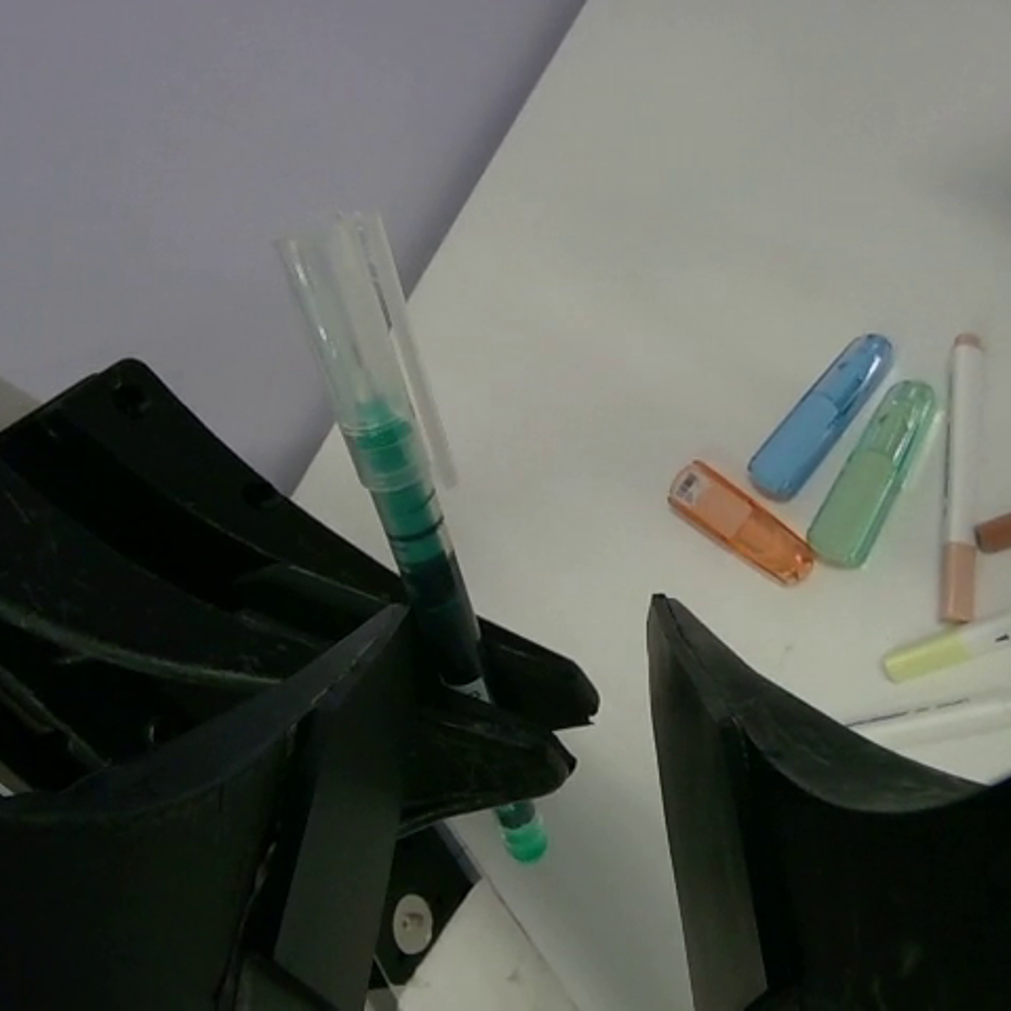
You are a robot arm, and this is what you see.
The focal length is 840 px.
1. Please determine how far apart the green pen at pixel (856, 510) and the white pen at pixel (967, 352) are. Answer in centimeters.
8.0 centimeters
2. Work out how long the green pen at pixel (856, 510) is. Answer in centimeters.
8.7 centimeters
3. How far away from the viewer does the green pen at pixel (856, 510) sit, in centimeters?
35.2 centimeters
